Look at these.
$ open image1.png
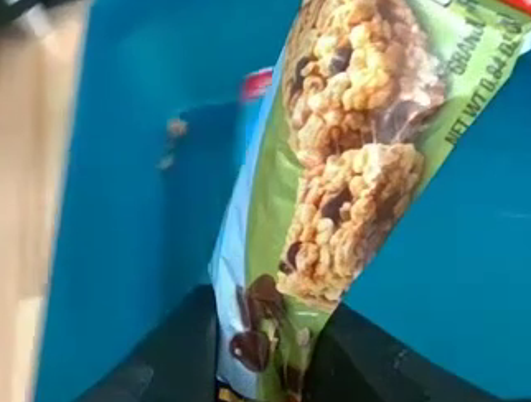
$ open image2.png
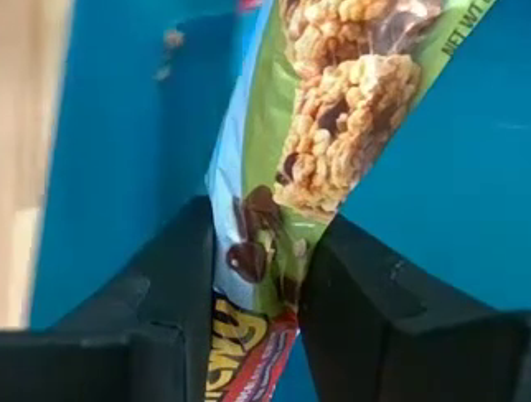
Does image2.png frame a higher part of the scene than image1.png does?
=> no
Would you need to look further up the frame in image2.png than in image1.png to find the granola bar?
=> yes
